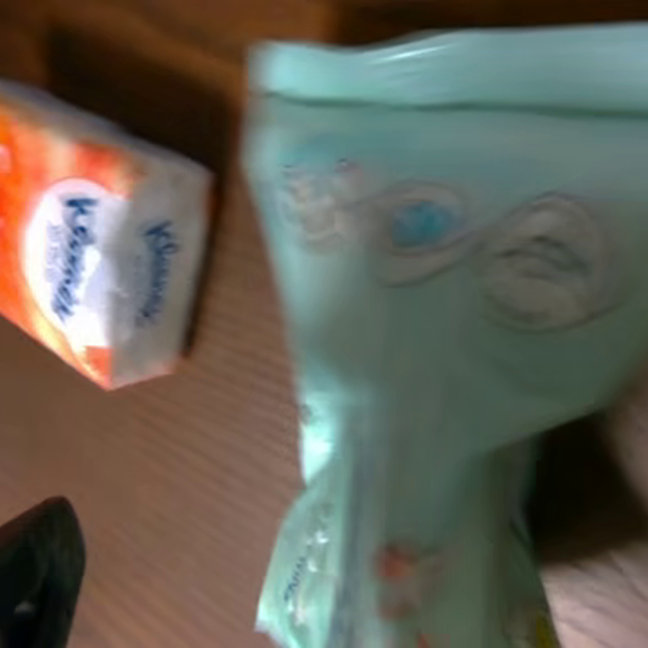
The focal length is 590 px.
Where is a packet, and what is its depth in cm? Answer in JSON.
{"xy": [69, 206], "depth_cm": 11.9}
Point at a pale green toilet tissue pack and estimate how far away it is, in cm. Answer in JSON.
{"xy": [517, 179], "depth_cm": 8.8}
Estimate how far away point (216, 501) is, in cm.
15.6
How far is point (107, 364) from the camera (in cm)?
13.1
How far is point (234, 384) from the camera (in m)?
0.144
